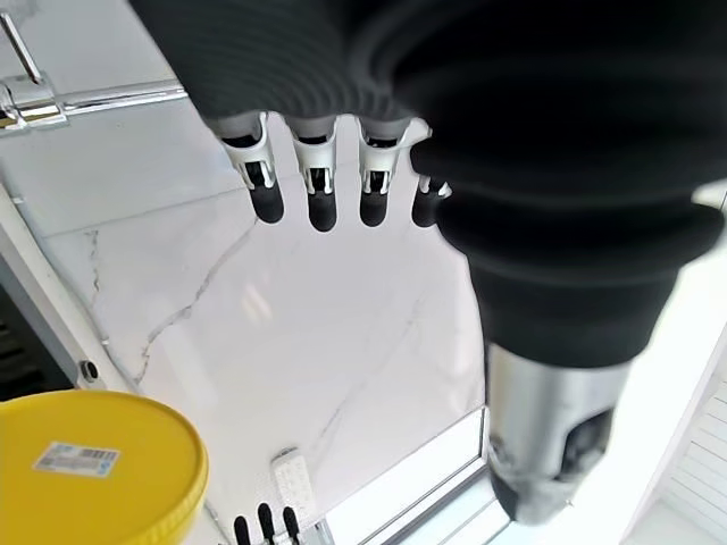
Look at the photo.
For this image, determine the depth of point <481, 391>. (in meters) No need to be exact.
1.11

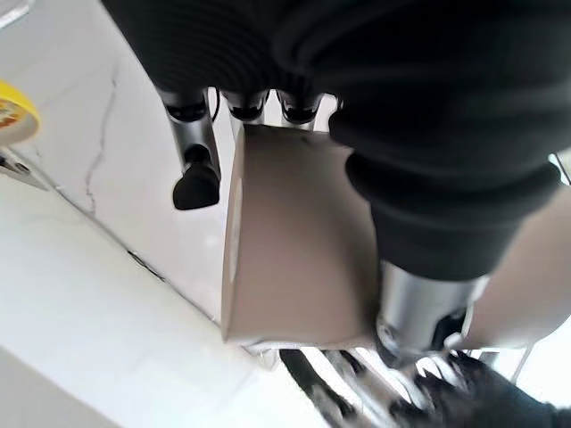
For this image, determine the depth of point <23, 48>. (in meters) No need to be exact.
0.58

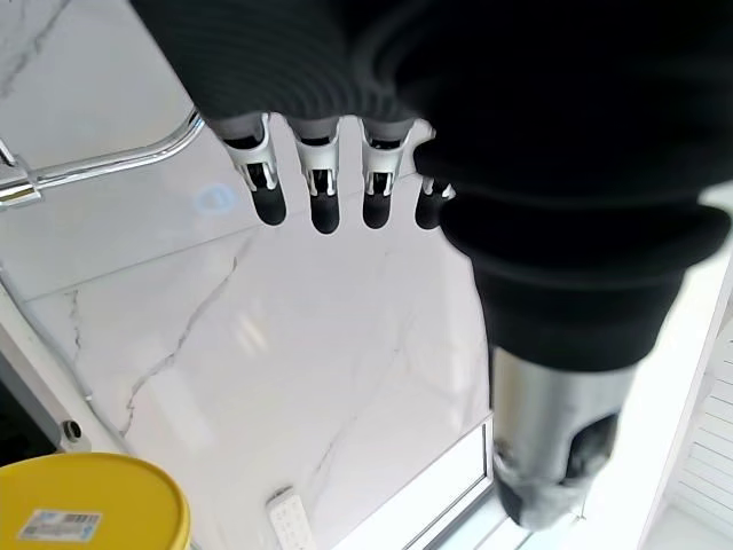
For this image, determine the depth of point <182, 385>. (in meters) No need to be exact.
0.59

